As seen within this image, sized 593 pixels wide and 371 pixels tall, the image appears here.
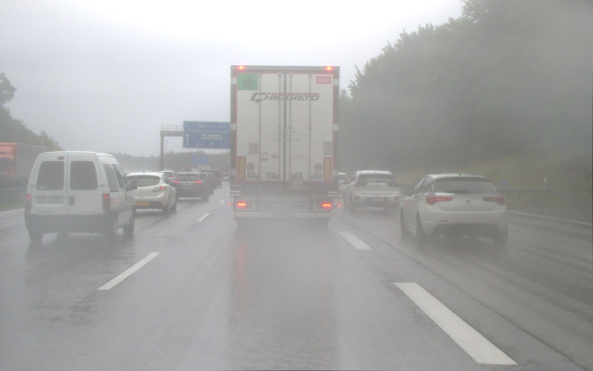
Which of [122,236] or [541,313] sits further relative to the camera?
[122,236]

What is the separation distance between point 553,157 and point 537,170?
242 cm

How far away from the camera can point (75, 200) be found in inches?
833

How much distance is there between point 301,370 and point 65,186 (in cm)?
740

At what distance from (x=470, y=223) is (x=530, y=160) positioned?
45.9 m

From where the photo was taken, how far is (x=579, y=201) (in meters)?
54.1

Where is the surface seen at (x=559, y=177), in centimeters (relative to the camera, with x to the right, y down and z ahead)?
(1512, -25, 6043)

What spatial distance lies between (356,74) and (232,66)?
292 cm

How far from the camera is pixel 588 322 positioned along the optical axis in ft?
35.7

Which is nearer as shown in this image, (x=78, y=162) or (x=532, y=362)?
(x=532, y=362)

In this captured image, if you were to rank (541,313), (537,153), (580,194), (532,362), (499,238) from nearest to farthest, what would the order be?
(532,362) < (541,313) < (499,238) < (580,194) < (537,153)

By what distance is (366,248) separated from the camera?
67.7ft

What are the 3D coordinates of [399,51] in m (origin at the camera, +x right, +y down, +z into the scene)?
(2.46, -3.03, 24.82)

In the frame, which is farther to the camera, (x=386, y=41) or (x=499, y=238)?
(x=386, y=41)

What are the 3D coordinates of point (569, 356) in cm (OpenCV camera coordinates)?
(229, 145, 883)

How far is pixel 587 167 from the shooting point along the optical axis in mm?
59379

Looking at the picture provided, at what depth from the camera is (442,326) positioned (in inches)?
402

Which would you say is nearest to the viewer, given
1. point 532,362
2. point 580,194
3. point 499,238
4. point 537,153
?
point 532,362

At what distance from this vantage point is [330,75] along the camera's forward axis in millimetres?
25009

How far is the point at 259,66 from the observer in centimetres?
2495

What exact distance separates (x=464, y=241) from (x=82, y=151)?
25.4ft

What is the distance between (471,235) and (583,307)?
788 centimetres

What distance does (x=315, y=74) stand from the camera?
983 inches
